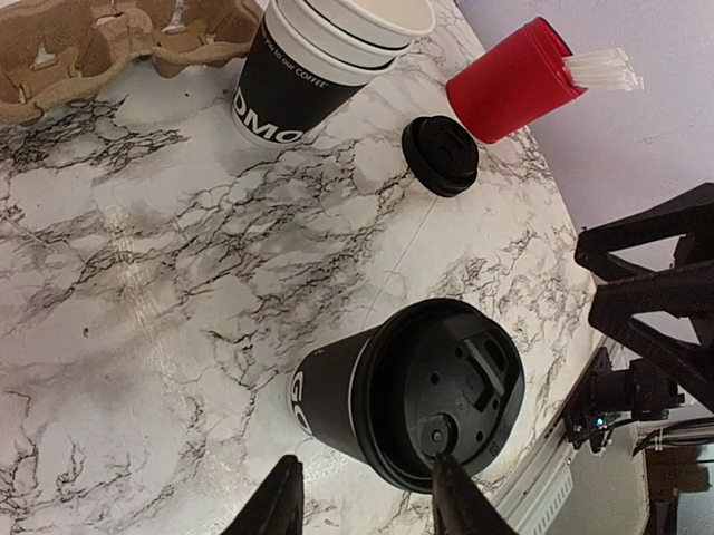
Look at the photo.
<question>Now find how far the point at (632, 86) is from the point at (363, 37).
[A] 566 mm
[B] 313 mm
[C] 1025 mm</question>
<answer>[B]</answer>
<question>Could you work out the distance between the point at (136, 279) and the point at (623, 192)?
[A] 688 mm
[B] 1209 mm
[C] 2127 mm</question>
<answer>[A]</answer>
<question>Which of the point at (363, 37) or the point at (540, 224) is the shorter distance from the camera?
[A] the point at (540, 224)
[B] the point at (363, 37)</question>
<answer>[B]</answer>
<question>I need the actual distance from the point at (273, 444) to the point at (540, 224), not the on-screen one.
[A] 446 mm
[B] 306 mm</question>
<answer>[A]</answer>
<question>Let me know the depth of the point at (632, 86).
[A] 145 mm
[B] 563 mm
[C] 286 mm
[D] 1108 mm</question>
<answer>[C]</answer>
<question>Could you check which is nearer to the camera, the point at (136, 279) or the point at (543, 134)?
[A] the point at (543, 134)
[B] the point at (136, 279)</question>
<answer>[B]</answer>
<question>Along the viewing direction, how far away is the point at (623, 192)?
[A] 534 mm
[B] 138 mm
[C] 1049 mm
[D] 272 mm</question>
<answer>[A]</answer>
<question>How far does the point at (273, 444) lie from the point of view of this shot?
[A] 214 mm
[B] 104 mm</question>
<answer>[A]</answer>
